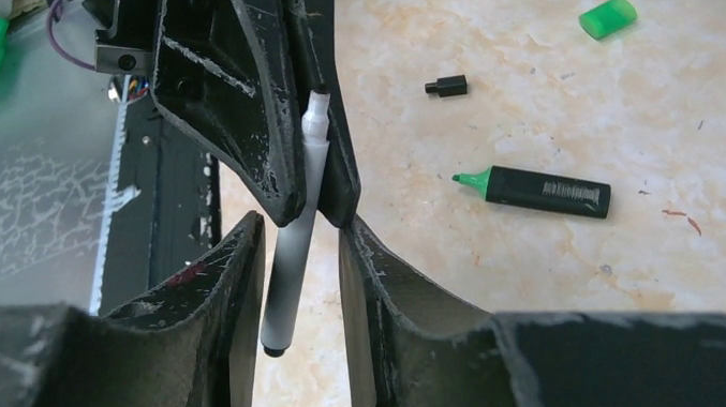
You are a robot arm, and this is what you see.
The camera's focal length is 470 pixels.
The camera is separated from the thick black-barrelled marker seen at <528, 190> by 0.31 m.
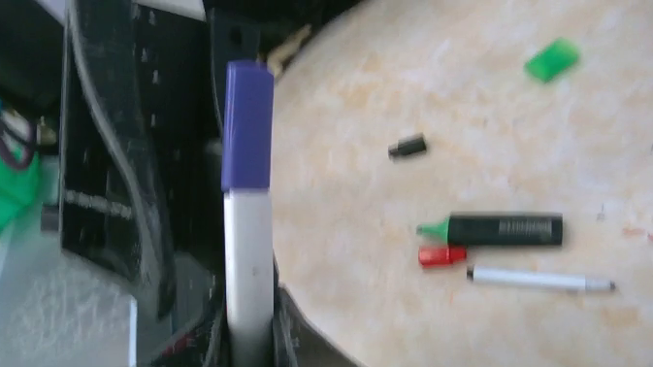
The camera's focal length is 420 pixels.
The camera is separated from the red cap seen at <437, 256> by 0.32 m.
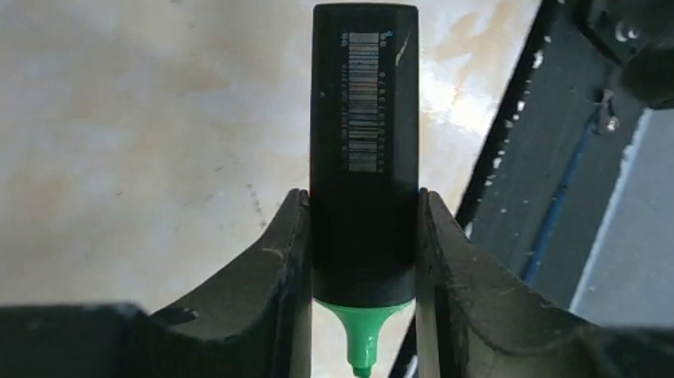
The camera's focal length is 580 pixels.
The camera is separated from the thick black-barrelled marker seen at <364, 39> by 0.13 m.
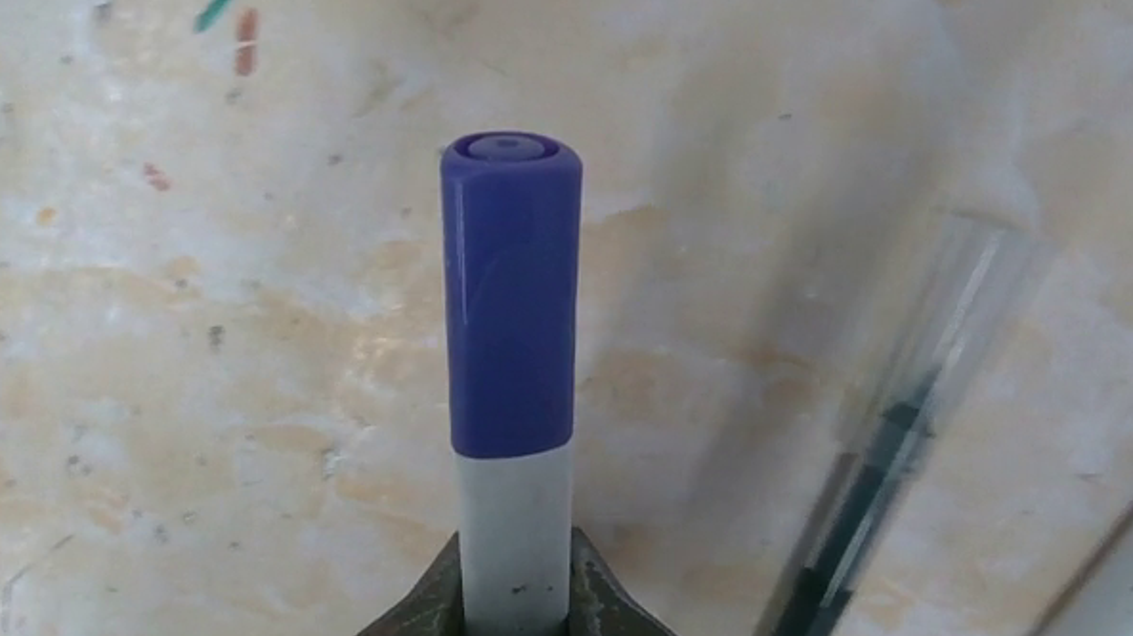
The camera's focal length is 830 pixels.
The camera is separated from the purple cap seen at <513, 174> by 0.07 m.
